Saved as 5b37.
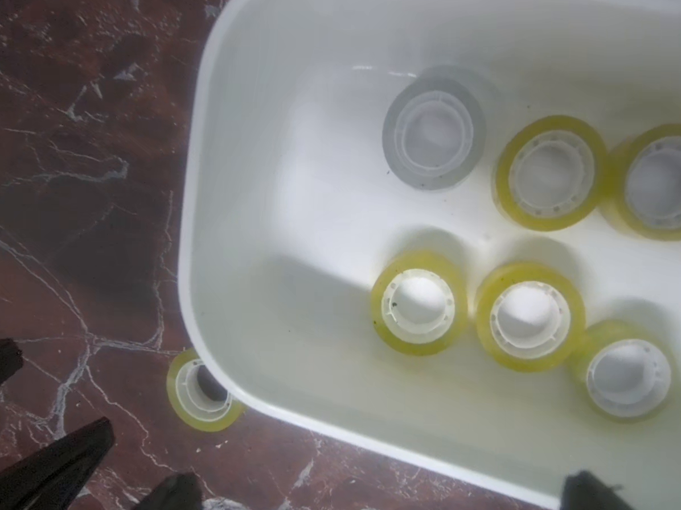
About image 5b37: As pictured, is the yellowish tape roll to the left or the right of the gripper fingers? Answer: Right.
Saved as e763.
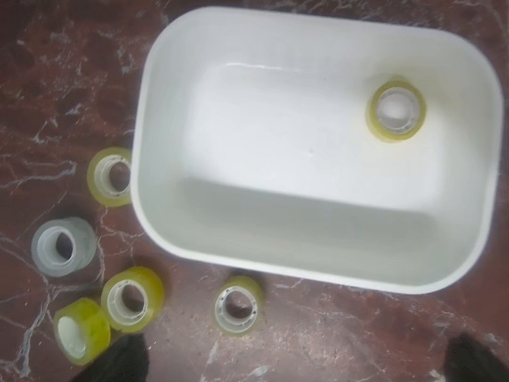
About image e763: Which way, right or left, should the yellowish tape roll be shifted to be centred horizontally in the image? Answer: Right.
